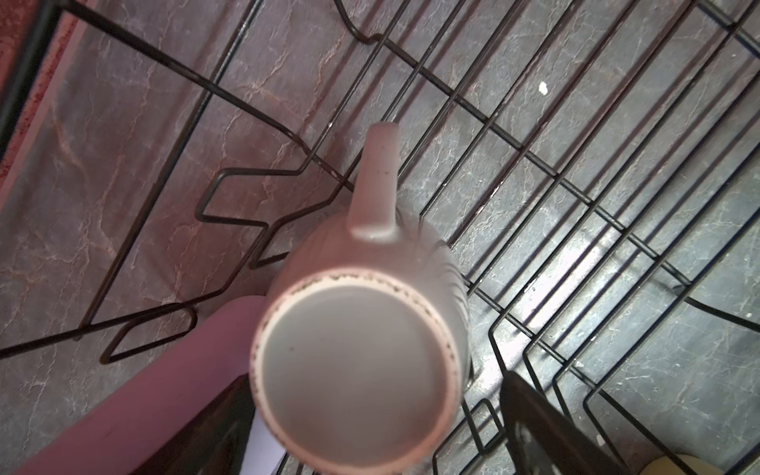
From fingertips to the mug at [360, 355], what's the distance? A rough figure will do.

4 centimetres

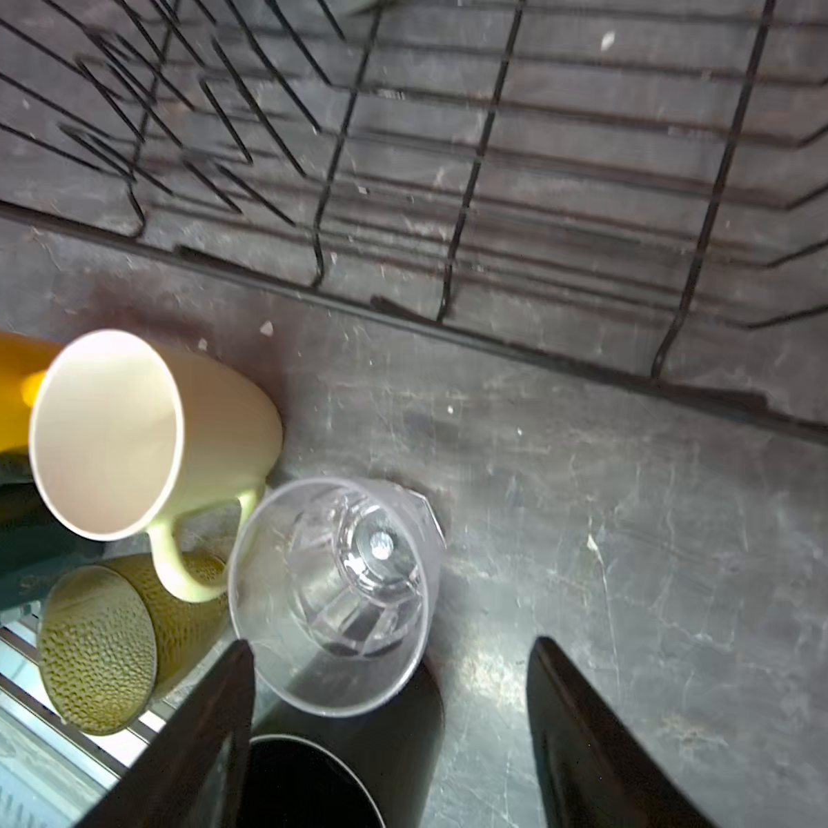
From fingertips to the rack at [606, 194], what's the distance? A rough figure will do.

24 centimetres

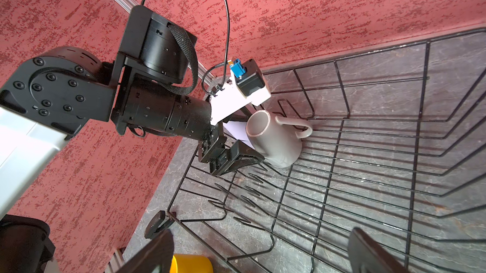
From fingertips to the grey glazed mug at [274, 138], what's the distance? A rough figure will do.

23 centimetres

